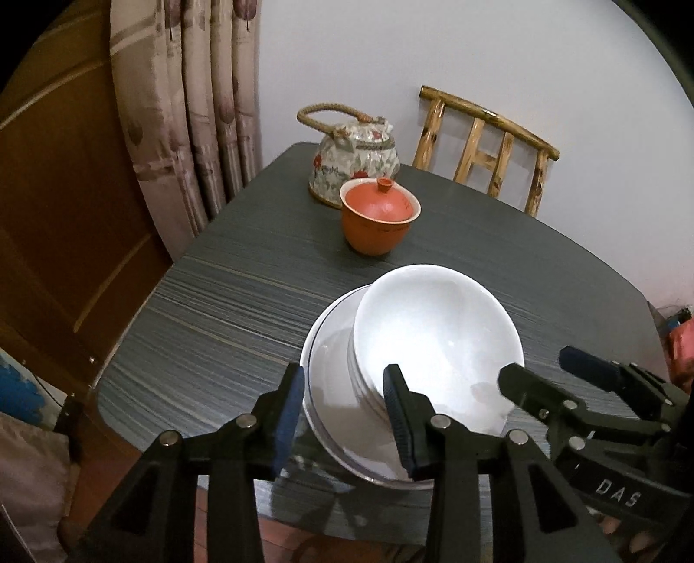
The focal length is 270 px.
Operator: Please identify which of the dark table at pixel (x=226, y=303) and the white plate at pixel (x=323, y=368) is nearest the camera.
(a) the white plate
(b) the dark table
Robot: (a) the white plate
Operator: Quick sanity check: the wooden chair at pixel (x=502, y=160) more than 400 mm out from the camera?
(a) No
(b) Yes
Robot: (b) Yes
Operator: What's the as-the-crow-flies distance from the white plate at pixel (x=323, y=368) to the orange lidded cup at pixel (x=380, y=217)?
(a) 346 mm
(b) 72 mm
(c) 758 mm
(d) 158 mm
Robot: (d) 158 mm
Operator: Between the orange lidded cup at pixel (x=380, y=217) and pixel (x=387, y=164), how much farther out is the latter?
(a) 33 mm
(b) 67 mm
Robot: (b) 67 mm
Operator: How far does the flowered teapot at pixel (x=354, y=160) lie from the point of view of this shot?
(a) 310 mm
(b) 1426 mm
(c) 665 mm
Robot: (a) 310 mm
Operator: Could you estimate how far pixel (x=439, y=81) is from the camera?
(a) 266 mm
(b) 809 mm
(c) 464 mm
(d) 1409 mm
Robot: (c) 464 mm
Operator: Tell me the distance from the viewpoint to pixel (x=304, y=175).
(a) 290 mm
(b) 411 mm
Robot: (b) 411 mm
